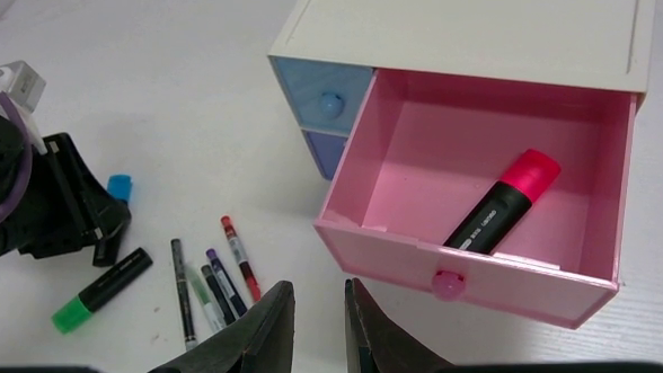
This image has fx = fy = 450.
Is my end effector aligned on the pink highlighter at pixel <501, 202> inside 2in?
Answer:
no
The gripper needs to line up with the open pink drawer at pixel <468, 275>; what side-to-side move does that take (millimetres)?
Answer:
76mm right
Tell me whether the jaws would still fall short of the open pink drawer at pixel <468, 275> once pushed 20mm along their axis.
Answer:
yes
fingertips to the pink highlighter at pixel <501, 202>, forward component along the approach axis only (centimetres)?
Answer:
approx. 11.3cm
